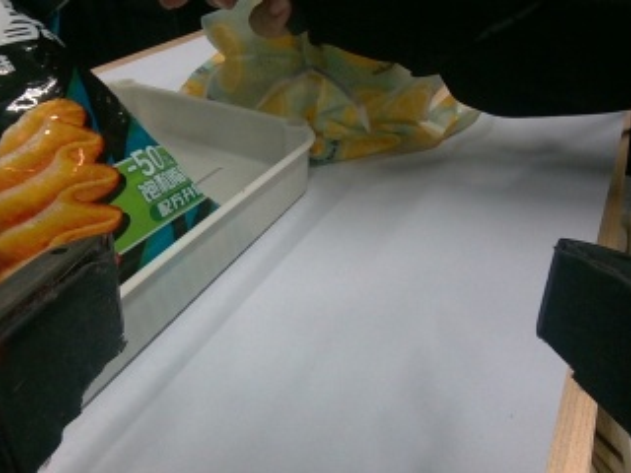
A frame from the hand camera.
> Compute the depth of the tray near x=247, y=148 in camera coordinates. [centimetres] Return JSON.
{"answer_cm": 30.2}
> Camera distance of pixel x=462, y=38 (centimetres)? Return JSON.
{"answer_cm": 25.8}
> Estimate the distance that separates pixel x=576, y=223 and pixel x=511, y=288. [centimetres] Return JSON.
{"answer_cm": 7.7}
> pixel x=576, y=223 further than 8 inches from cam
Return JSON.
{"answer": true}
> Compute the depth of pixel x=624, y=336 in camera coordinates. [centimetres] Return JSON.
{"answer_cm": 7.4}
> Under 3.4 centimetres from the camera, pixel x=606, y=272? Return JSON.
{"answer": false}
